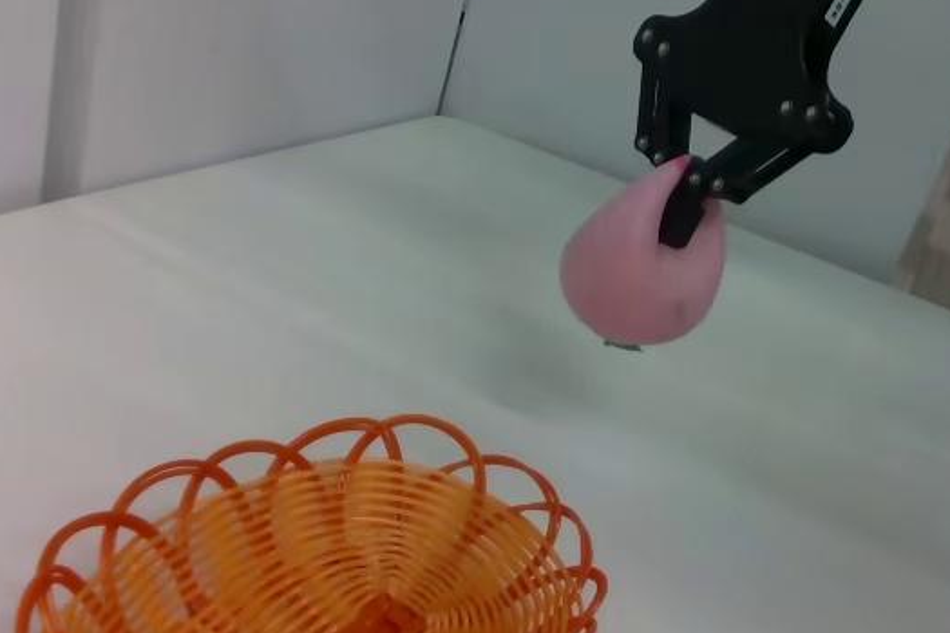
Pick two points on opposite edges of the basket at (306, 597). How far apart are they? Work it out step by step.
Actual size: about 15.9 cm
Opposite edges: (37, 569), (598, 569)
Size in the image = 598 - 37 = 561 px
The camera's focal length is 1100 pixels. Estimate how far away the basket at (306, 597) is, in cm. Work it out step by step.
Depth = focal length * actual size / size in the image = 1100 * 15.9 / 561 = 31.2 cm
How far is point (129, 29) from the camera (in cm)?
56.3
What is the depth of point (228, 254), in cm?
55.8
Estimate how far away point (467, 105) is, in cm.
92.3
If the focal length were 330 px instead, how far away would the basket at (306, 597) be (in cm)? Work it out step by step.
Depth = focal length * actual size / size in the image = 330 * 15.9 / 561 = 9.4 cm
